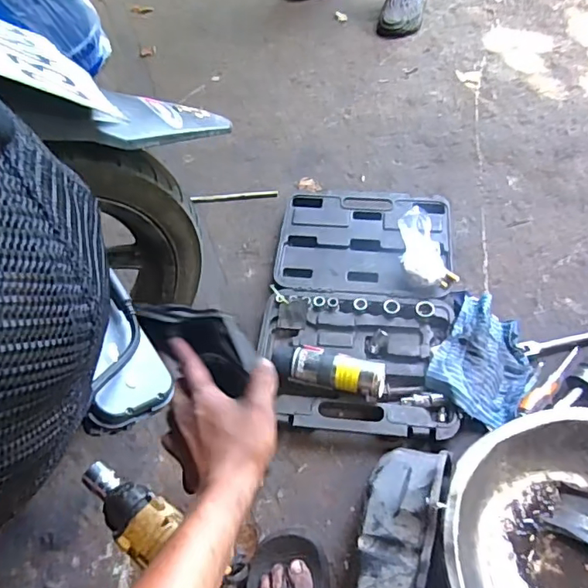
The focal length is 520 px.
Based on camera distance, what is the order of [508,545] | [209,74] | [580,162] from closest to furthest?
[508,545]
[580,162]
[209,74]

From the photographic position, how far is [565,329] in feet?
3.028

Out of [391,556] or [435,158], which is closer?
[391,556]

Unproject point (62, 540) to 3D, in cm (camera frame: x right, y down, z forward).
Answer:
(-35.3, 37.5, 82.0)

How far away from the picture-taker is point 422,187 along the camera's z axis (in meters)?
1.151

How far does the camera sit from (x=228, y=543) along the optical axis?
1.232 ft

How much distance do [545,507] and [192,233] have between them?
2.102 feet

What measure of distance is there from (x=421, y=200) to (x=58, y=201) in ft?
3.140

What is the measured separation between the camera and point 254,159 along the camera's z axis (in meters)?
1.236

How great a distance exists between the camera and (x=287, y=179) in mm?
1185

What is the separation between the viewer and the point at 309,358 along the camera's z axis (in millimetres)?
818

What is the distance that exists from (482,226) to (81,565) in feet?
3.040

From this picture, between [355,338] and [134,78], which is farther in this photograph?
[134,78]

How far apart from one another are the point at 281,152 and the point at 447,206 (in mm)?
425

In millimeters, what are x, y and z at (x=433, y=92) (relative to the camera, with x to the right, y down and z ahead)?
(367, -530, 1344)

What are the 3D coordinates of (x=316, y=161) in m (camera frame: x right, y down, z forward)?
(0.054, -0.310, 1.206)

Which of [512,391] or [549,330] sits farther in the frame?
[549,330]

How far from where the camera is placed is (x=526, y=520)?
0.737 m

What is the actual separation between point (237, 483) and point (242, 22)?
1547mm

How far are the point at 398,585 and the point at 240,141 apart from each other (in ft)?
3.299

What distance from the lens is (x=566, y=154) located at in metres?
1.181

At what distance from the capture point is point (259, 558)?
0.738 meters

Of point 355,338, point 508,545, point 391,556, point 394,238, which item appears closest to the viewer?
point 391,556
